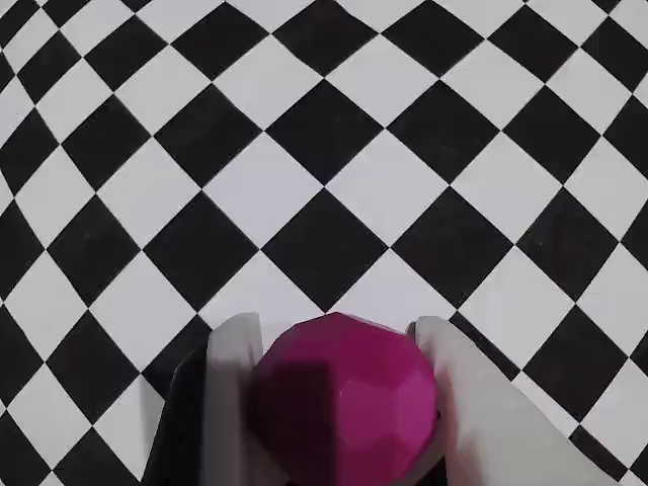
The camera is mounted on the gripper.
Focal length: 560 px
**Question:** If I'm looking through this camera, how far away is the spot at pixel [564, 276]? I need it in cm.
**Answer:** 12.0

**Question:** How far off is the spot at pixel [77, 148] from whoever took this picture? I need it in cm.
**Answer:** 12.6

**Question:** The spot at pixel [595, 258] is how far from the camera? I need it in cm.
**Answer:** 12.1

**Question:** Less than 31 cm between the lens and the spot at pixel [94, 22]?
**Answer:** Yes.

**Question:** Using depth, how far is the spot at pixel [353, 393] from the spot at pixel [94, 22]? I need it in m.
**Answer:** 0.132

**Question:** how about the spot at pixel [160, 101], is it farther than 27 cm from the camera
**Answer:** No.

